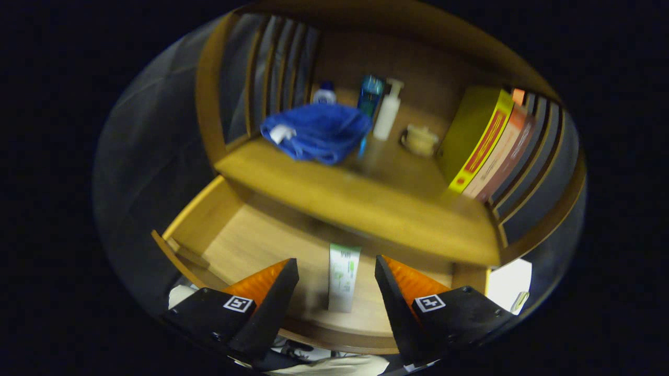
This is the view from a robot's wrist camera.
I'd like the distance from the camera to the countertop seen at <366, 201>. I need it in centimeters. about 23.7 centimeters
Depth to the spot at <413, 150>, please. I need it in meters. about 0.393 meters
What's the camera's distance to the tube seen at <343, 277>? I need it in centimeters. about 23.0 centimeters
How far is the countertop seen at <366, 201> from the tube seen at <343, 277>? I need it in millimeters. about 135 millimeters
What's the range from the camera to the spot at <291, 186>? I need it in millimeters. about 237 millimeters
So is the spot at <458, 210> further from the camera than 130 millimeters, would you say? yep
